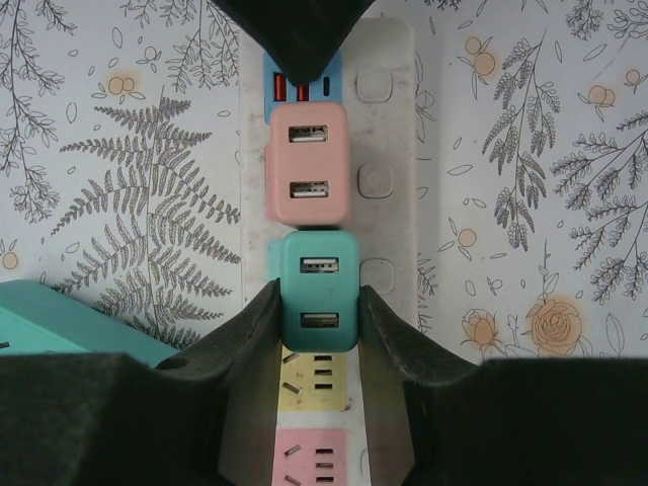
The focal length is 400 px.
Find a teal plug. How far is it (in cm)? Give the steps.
Position in the image: (319, 274)
Edge pixels: (318, 231), (318, 352)
Apparent size = 352 - 231 = 121 px
Real size ~ 3.9 cm
Distance = focal length * real size / apparent size = 400 * 3.9 / 121 = 12.9 cm
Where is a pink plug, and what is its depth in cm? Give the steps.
Position in the image: (309, 162)
Edge pixels: (307, 101), (307, 224)
Apparent size = 224 - 101 = 123 px
Real size ~ 3.9 cm
Distance = focal length * real size / apparent size = 400 * 3.9 / 123 = 12.7 cm
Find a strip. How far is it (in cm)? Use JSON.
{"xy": [390, 132], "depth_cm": 17.3}
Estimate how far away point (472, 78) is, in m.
0.204
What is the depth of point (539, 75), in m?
0.204
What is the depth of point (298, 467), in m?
0.175
